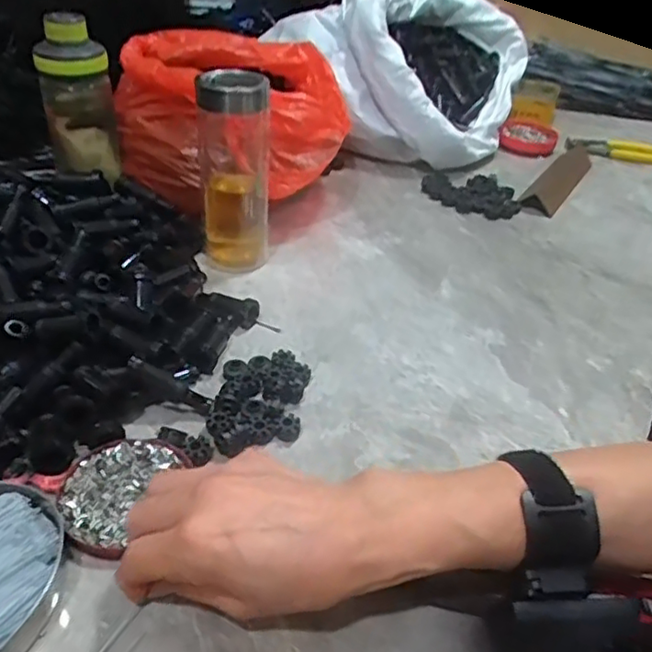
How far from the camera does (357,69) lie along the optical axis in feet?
2.549

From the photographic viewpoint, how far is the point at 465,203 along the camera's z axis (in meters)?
0.750

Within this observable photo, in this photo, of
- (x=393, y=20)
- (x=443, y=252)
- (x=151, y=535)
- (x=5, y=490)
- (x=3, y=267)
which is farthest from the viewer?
(x=393, y=20)

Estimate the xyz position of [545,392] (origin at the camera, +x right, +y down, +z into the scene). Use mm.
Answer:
(177, 54, 499)

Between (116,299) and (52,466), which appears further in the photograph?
(116,299)

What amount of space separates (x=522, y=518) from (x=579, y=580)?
0.144 ft

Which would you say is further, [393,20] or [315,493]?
[393,20]

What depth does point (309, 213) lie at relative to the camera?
2.291ft

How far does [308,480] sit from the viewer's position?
32.2 centimetres

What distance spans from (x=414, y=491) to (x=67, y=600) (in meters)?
0.199

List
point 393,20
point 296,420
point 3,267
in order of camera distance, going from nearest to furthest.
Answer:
point 296,420 < point 3,267 < point 393,20

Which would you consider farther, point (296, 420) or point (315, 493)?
point (296, 420)

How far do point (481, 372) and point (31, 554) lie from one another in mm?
348

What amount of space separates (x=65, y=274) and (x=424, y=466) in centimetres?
32.8

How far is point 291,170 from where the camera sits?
2.090ft

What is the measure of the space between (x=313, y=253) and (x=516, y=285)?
20.9cm

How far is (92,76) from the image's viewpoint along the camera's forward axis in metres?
0.619

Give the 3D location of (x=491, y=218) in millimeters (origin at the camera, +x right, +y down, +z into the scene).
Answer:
(196, -127, 731)

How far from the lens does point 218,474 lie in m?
0.310

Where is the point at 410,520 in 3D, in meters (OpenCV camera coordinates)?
(0.040, 0.092, 0.294)

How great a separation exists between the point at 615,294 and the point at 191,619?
498 mm

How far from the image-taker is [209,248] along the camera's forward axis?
0.611 metres

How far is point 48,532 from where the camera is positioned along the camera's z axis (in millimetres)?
355
